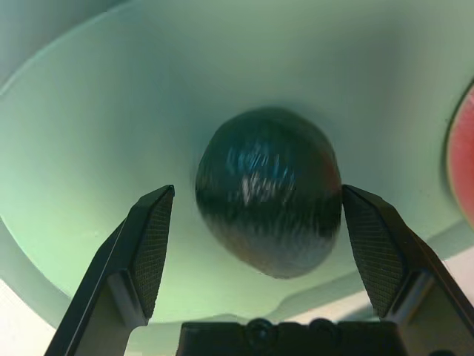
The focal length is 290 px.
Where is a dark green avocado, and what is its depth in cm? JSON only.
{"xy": [269, 189], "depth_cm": 10.5}
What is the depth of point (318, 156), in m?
0.111
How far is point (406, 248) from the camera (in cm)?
8.3
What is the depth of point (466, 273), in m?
0.177
